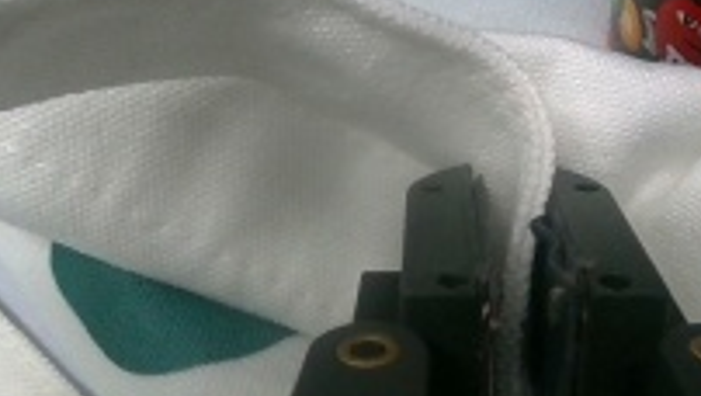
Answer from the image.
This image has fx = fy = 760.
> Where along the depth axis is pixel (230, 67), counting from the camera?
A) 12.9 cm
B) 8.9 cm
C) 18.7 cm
B)
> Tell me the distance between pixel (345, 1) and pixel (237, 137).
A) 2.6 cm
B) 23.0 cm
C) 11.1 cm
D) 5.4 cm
A)
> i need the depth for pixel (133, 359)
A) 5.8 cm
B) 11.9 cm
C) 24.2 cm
B)
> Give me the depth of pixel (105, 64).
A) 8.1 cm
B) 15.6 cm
A)
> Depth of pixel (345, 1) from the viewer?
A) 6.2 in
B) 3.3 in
B)
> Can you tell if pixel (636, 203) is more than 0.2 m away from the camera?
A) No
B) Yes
A)
